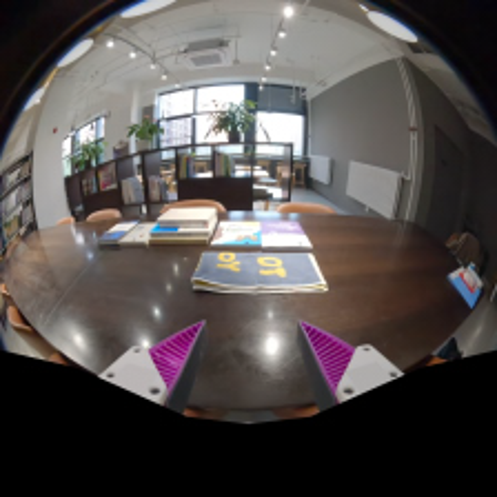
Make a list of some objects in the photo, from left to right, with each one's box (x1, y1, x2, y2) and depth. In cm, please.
- black bookshelf: [64, 142, 293, 220]; 176.3 cm
- wooden chair: [87, 209, 122, 222]; 111.6 cm
- colorful book: [98, 222, 140, 244]; 78.5 cm
- green potted plant: [126, 115, 164, 151]; 163.5 cm
- stack of books: [149, 209, 217, 244]; 74.4 cm
- colorful book: [191, 251, 328, 293]; 54.8 cm
- colorful book: [211, 222, 262, 248]; 77.7 cm
- purple white book: [262, 222, 313, 248]; 77.4 cm
- wooden chair: [277, 202, 335, 213]; 113.3 cm
- white radiator: [308, 155, 331, 184]; 464.4 cm
- white radiator: [346, 162, 402, 220]; 238.2 cm

